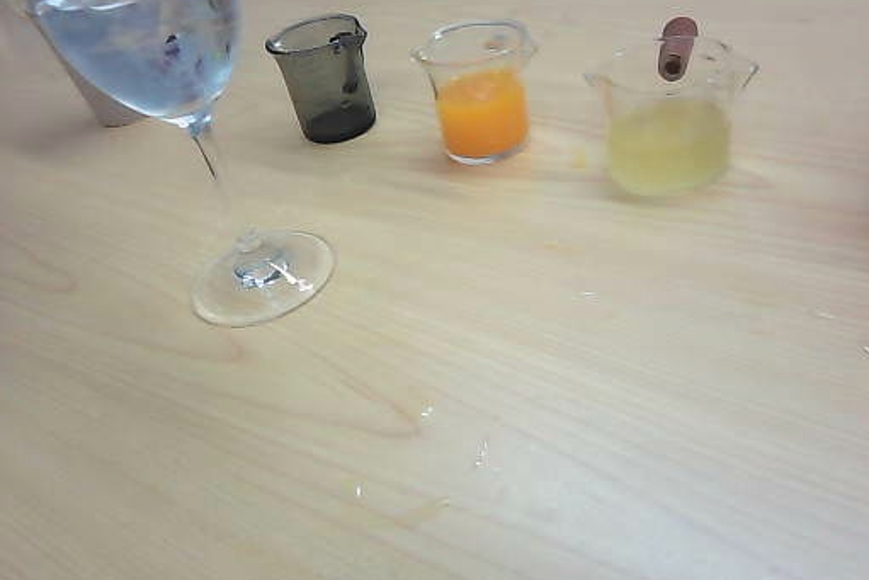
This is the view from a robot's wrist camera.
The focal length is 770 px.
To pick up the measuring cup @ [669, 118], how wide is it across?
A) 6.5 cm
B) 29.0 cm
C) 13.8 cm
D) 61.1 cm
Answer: A
